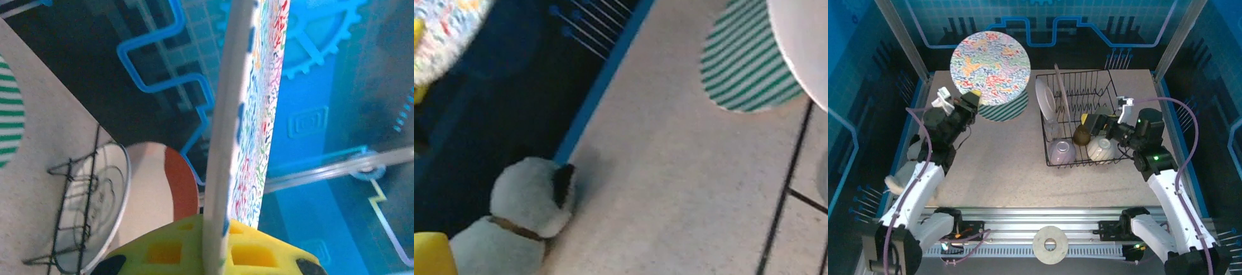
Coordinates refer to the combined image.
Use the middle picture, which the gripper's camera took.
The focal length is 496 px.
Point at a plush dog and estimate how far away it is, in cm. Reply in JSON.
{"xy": [520, 252], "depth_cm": 64.9}
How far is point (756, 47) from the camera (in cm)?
61.7
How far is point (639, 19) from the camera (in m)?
0.969
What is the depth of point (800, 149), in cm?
48.6
